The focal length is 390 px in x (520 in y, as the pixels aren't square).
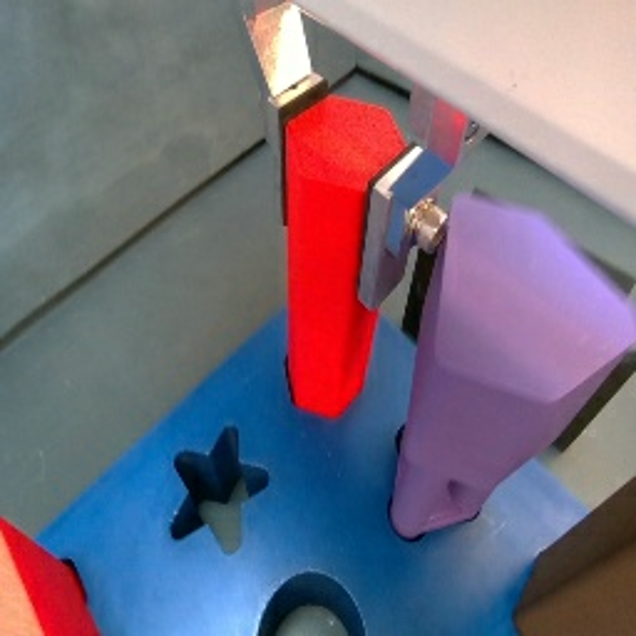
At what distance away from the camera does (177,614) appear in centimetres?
15.3

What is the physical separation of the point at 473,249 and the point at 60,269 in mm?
302

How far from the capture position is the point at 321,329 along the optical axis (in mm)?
157

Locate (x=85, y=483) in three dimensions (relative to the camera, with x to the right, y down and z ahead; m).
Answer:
(-0.133, 0.072, 0.229)

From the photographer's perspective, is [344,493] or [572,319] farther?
[344,493]

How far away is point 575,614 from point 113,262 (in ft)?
1.092

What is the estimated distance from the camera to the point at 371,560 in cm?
16.3

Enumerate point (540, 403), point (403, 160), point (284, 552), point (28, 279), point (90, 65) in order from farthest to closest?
1. point (90, 65)
2. point (28, 279)
3. point (284, 552)
4. point (403, 160)
5. point (540, 403)

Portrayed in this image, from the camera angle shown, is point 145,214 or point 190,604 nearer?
point 190,604

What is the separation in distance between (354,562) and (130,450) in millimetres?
113

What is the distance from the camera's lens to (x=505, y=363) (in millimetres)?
90

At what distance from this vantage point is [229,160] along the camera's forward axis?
377 mm

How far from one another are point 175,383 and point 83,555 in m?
0.107

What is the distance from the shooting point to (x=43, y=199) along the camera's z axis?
0.289 metres

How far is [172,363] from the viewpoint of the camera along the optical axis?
27.1 cm

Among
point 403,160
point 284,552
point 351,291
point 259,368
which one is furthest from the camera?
point 259,368

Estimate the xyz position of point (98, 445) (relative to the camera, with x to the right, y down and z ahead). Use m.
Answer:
(-0.133, 0.059, 0.241)

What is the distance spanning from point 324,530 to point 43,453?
185 mm

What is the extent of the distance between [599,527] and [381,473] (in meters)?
0.086

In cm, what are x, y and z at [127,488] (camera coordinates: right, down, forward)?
(-8.5, 5.8, 17.9)

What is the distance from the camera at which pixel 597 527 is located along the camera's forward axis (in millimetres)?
121

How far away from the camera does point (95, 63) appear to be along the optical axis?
310 mm

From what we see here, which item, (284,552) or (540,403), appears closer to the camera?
(540,403)
